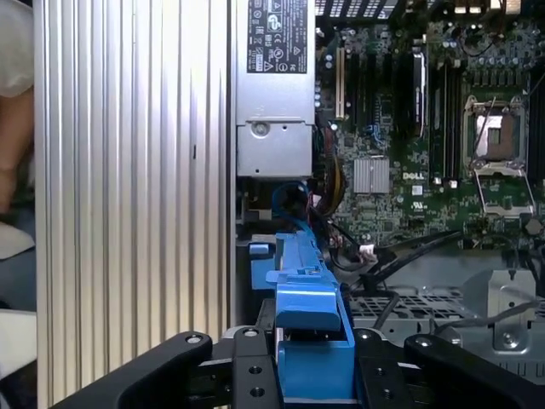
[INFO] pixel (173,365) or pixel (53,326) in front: pixel (173,365)
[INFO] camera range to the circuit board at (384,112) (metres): 0.417
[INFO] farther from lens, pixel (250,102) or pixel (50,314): pixel (50,314)
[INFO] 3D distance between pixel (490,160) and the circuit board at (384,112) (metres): 0.145
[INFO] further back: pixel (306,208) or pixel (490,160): pixel (490,160)
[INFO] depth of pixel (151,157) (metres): 0.450
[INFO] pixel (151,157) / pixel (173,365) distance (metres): 0.397
